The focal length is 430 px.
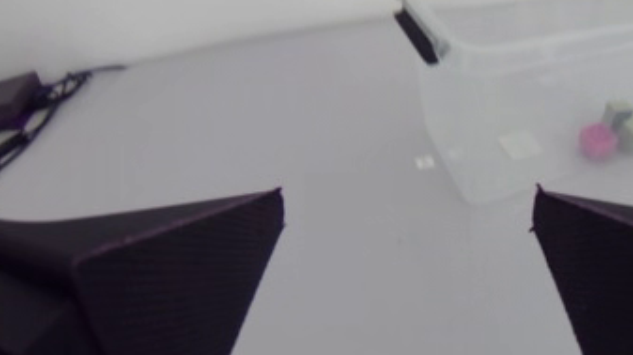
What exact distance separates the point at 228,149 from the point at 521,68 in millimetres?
363

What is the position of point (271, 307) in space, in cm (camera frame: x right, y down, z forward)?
(-4.1, 11.0, 35.1)

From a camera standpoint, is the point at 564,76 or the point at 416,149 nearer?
the point at 564,76

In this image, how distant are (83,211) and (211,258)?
18.89 inches

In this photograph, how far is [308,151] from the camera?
488mm

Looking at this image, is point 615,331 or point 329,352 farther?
point 329,352

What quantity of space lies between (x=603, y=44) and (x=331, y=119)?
0.336 m

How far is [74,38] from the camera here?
703mm

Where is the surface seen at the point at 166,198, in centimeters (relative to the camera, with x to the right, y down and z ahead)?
(-17.3, 2.9, 47.1)

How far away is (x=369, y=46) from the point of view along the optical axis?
65.0cm

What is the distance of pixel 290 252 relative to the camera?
391mm

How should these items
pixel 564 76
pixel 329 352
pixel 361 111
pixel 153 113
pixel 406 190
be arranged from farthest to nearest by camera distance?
pixel 153 113, pixel 361 111, pixel 406 190, pixel 329 352, pixel 564 76

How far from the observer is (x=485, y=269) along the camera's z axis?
33.5 cm

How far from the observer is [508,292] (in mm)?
314

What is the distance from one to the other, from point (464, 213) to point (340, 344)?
0.169 m

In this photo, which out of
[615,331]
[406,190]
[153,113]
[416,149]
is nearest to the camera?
[615,331]

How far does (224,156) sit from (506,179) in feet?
1.045

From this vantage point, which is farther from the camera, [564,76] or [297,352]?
[297,352]

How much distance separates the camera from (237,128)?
1.784 feet

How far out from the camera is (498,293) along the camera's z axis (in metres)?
0.315

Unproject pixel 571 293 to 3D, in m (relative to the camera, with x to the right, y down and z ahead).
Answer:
(0.054, 0.028, 0.080)

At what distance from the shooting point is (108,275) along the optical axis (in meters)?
0.055

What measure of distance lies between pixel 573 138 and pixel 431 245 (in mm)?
164
